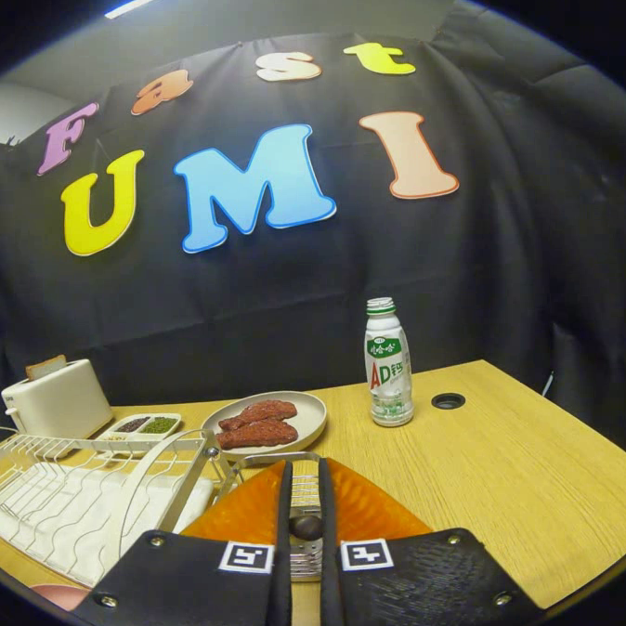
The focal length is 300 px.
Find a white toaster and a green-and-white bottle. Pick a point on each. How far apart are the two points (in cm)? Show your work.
White toaster: pixel (56, 403), depth: about 39.8 cm
Green-and-white bottle: pixel (385, 343), depth: about 35.8 cm
Gap in the image plane: about 56.0 cm
Depth gap = 39.8 - 35.8 = 4.0 cm
Distance = sqrt(gap in the image plane^2 + depth gap^2) = sqrt(56.0^2 + 4.0^2) = 56.1 cm
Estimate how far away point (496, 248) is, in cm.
52.7
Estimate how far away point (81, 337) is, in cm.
63.1
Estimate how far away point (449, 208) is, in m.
0.520
